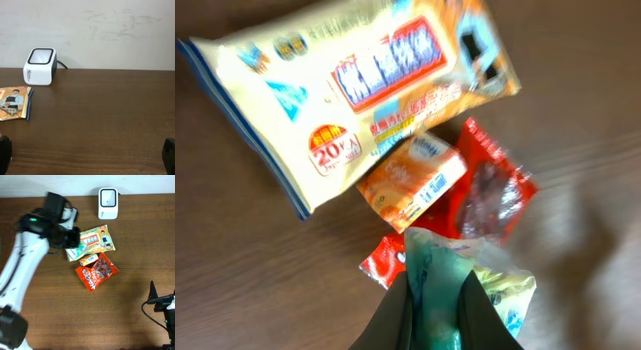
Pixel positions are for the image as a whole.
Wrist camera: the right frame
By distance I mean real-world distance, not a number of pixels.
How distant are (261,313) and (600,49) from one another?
418 mm

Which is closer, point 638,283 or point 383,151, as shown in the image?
point 383,151

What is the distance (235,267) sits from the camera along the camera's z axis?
0.866ft

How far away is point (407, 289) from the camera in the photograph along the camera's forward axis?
3.14 inches

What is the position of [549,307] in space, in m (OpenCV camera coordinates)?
(0.157, 0.147, 0.334)

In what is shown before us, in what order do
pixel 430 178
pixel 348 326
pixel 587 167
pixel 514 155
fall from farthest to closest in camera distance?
pixel 587 167, pixel 514 155, pixel 348 326, pixel 430 178

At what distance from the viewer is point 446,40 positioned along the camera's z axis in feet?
0.798

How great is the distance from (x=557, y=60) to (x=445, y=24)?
144mm

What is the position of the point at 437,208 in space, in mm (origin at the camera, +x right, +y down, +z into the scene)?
(25, 28, 263)

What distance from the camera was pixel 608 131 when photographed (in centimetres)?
33.3

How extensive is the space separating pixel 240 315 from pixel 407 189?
6.79 inches

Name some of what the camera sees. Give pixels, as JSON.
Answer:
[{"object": "green packet", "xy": [436, 253]}]

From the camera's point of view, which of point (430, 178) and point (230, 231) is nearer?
point (430, 178)

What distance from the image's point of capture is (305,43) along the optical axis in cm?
22.5

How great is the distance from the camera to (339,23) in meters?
0.230

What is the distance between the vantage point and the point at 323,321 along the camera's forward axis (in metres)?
0.282

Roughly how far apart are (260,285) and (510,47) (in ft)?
1.017

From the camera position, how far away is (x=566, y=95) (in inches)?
12.51
